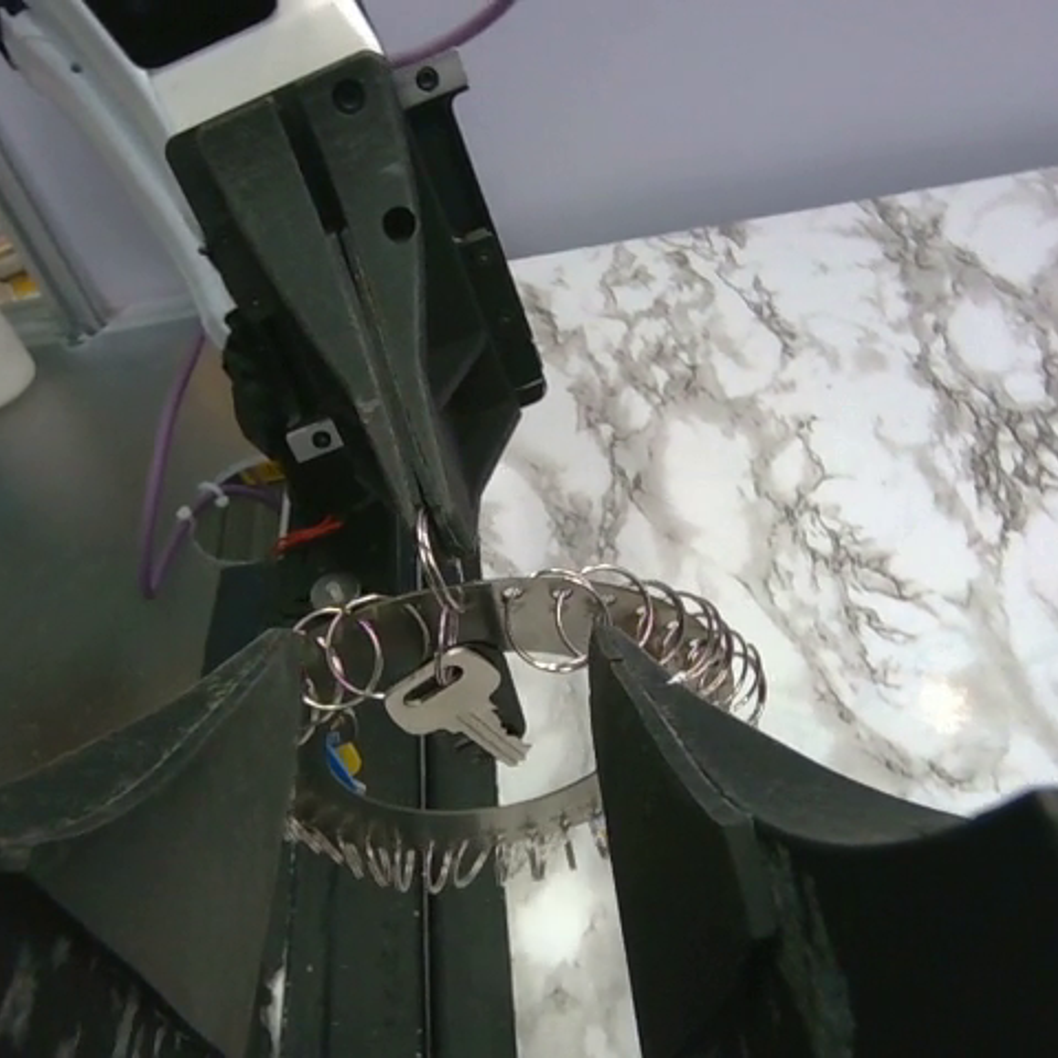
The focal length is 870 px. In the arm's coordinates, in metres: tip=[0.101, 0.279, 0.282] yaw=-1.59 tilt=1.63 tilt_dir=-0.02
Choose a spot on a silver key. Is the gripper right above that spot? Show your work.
Silver key: pixel (463, 706)
Going straight down, the gripper lands at: (555, 1042)
Offset right in the image ≈ -0.002 m
Offset up in the image ≈ 0.011 m
Image right, in the arm's axes = (cos(yaw), sin(yaw)) = (cos(-1.59), sin(-1.59)) = (-0.019, -1.000)
Image up, in the arm's axes = (-sin(yaw), cos(yaw)) = (1.000, -0.019)
Move = offset right × image right + offset up × image up = -0.002 × (-0.019, -1.000) + 0.011 × (1.000, -0.019) = (0.011, 0.002) m
Target = tip + move = (0.101, 0.279) + (0.011, 0.002) = (0.112, 0.281) m
Distance to move = √(0.011² + 0.002²) = 0.011 m
Lined up (within 0.02 m)? 0.011 < 0.02, so yes
